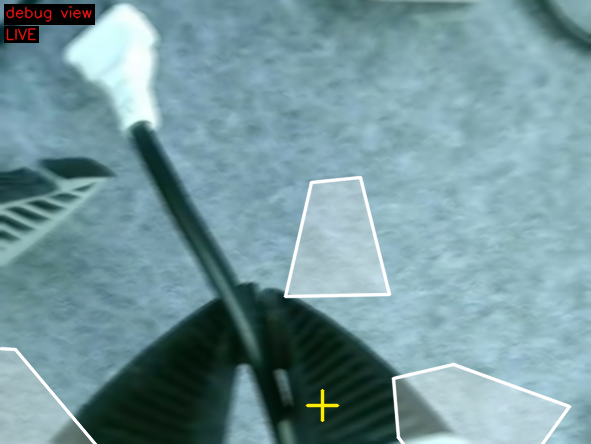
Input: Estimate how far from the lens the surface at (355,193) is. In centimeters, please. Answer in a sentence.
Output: Seen from the camera, the surface at (355,193) lies at a depth of 16.8cm.
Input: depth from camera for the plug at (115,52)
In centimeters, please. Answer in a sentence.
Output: The plug at (115,52) lies at roughly 13.3cm from the camera.
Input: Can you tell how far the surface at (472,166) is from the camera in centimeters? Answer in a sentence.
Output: The distance from the camera to the surface at (472,166) is 16.4cm.
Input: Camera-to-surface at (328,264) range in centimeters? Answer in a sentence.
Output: Relative to the camera, the surface at (328,264) sits at a depth of 17.7cm.
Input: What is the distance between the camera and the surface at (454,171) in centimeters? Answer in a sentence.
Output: The depth of the surface at (454,171) is 16.5cm.
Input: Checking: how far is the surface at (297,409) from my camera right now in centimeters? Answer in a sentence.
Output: Seen from the camera, the surface at (297,409) lies at a depth of 9.5cm.
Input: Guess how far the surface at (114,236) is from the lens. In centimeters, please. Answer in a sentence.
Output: The surface at (114,236) appears at a camera distance of 17.3cm.
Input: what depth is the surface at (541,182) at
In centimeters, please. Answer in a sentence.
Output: The surface at (541,182) is at a depth of 16.6cm.
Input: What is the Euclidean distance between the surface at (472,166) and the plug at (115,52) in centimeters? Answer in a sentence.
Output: The plug at (115,52) lies at a distance from the surface at (472,166) of about 11.4cm.
